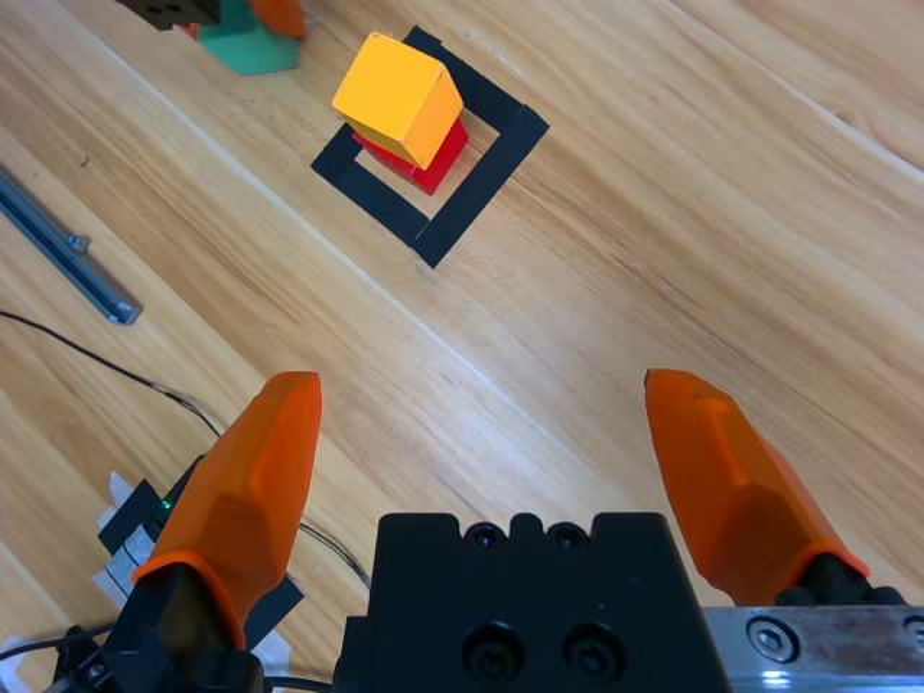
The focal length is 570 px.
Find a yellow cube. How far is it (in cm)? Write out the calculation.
Location: (400, 97)
Edge pixels: (350, 69), (451, 128)
Span in pixels = √((451 - 350)² + (128 - 69)²) = 117 px
True span ≈ 5.3 cm
Depth = focal length · true span / span in pixels = 570 · 5.3 / 117 = 25.8 cm
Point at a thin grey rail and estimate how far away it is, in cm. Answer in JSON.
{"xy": [67, 243], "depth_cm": 36.9}
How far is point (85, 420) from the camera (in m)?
0.38
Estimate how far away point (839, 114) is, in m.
0.28
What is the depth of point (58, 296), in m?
0.39
